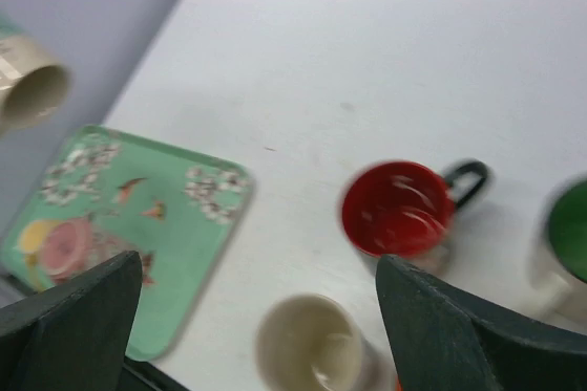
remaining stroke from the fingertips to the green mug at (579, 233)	159 mm
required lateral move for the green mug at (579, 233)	Right
